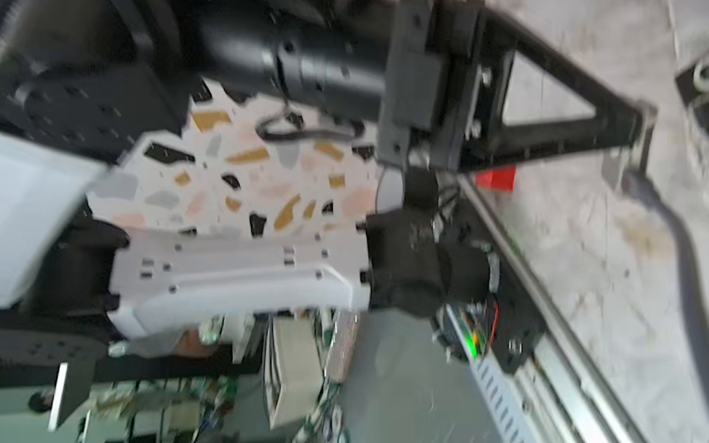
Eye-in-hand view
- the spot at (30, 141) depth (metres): 0.26
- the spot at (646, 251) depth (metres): 0.34
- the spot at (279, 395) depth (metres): 0.90
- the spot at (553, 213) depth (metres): 0.44
